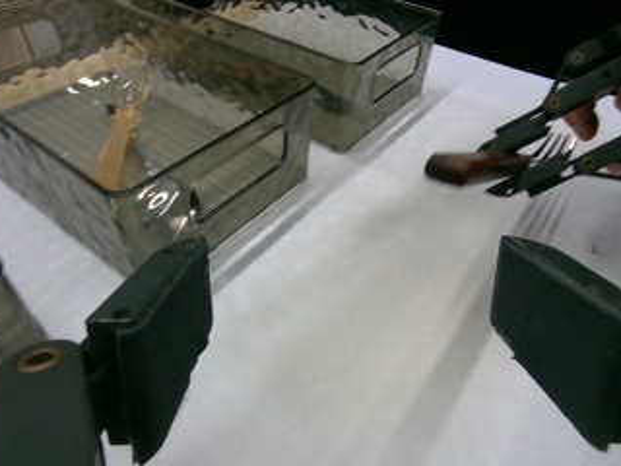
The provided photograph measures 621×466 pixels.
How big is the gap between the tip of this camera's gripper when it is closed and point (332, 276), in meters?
0.14

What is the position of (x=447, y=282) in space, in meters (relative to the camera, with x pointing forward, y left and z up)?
(0.258, -0.085, -0.031)

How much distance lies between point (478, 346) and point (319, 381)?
0.09 metres

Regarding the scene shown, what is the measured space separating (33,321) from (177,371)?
13.7 centimetres

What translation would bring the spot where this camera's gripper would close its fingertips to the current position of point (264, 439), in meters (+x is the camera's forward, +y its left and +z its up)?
(0.077, 0.033, -0.086)

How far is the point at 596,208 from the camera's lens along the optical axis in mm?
315

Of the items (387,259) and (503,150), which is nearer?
(503,150)

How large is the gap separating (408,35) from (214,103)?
0.17 m

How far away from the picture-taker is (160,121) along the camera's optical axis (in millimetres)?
364

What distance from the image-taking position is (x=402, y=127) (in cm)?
38.3

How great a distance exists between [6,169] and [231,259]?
16.1 cm

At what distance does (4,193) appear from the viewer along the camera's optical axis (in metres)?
0.29

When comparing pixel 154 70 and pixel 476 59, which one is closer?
pixel 154 70

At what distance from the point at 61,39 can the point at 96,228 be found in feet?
0.82

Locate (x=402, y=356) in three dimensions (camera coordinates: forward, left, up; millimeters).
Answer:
(222, -49, -65)

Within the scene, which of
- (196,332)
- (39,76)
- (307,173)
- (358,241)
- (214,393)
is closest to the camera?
(196,332)

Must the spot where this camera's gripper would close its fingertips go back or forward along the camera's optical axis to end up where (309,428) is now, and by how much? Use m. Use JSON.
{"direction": "forward", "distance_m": 0.081}

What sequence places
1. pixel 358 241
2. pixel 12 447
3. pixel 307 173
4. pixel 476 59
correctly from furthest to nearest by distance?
pixel 476 59, pixel 307 173, pixel 358 241, pixel 12 447

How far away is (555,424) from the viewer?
20.0cm

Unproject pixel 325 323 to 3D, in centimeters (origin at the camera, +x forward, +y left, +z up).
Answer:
(23.5, -0.8, -5.0)

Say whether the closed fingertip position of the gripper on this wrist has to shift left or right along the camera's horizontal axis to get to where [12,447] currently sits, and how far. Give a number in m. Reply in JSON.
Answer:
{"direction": "left", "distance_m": 0.046}

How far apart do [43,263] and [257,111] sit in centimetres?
17.6

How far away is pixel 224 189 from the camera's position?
0.30 meters

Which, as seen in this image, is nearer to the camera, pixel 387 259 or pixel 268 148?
pixel 387 259

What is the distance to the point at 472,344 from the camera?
0.23 metres

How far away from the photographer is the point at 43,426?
0.05m

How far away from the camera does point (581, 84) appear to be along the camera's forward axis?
0.658ft
